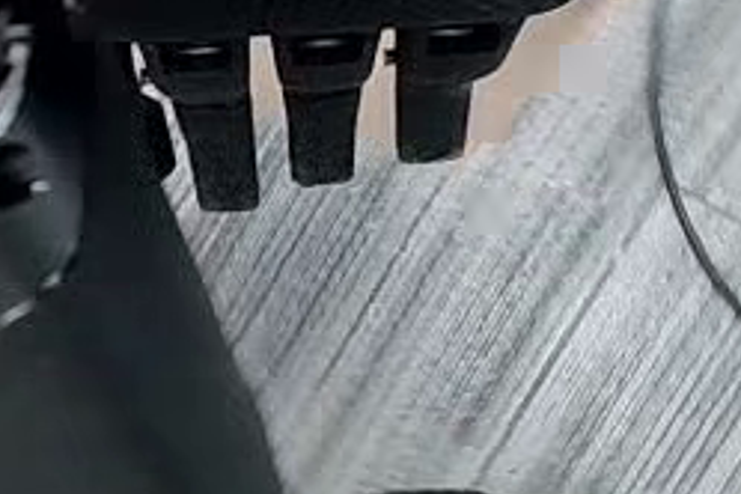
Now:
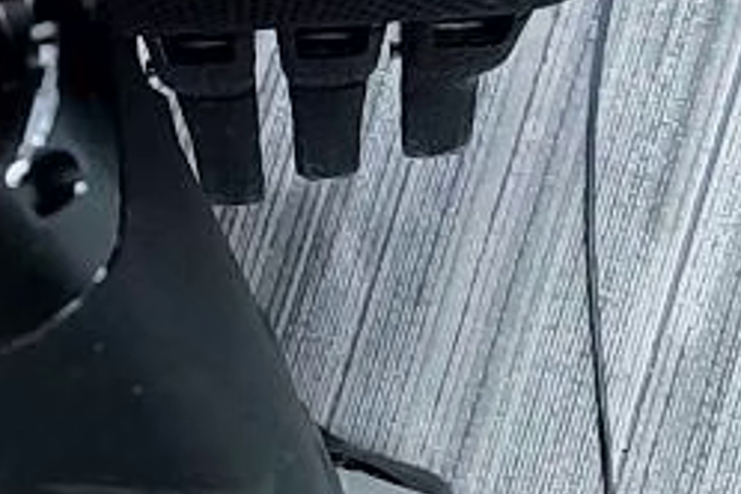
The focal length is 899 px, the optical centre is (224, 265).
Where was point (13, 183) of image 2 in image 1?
moved
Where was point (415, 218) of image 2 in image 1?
hidden
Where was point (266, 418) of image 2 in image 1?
on the gripper
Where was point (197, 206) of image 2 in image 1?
on the gripper
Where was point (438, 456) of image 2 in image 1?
out of view
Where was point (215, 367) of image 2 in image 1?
on the gripper
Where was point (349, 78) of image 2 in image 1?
on the gripper
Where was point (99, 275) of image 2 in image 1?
on the gripper
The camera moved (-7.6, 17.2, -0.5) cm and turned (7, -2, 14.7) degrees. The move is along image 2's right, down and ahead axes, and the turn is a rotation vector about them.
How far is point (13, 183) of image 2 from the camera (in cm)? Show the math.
In image 1: it moved, so can't triangulate
Estimated depth ≈ 6.2 cm
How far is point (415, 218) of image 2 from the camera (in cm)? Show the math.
In image 1: hidden, so can't triangulate
Estimated depth ≈ 59.1 cm
